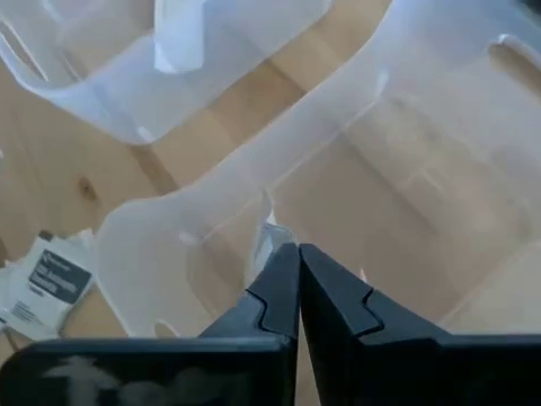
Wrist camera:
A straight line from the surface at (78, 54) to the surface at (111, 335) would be 19 cm long.
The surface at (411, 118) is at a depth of 22 cm.
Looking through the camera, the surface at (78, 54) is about 25 cm away.
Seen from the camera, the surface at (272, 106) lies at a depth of 24 cm.
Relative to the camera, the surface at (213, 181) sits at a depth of 23 cm.
